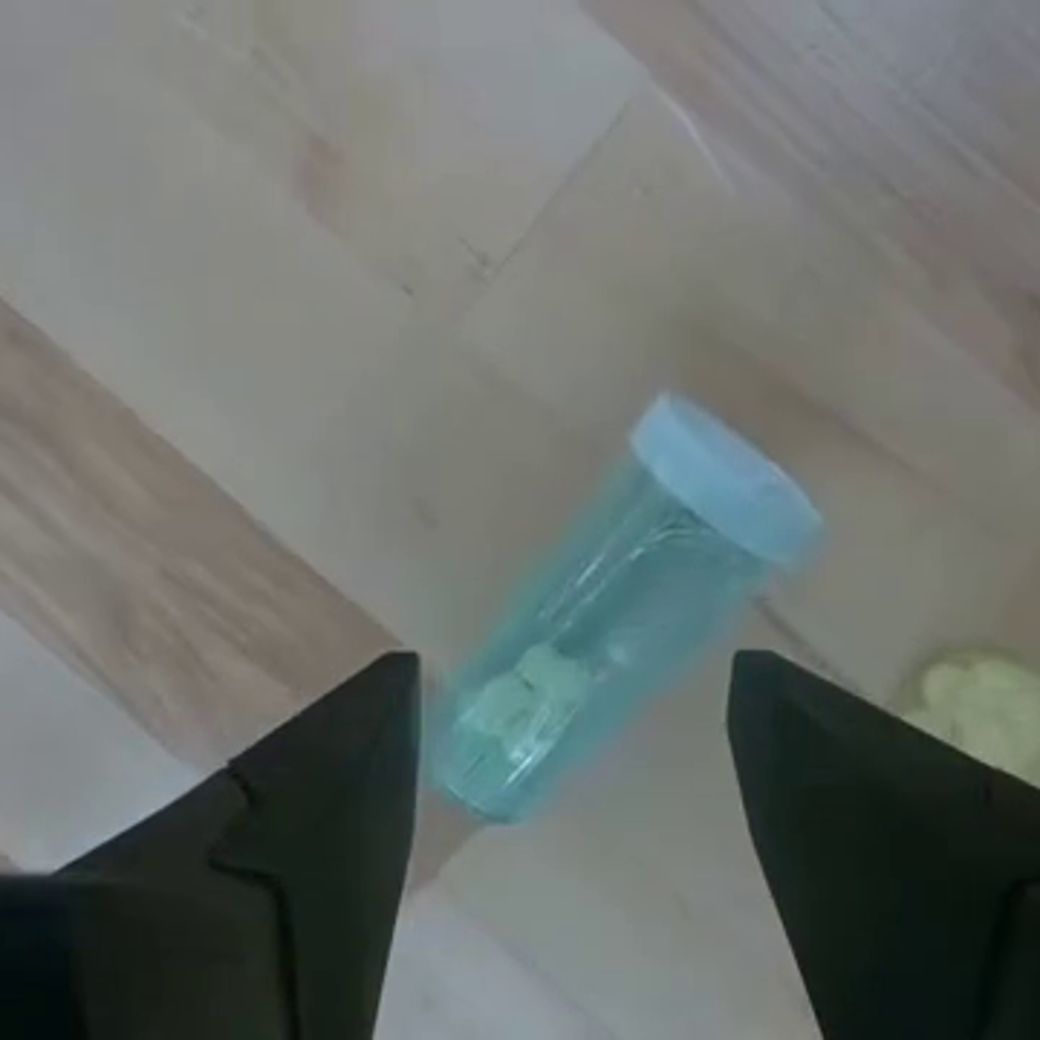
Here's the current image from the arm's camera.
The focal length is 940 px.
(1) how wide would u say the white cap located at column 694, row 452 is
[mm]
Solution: 13mm
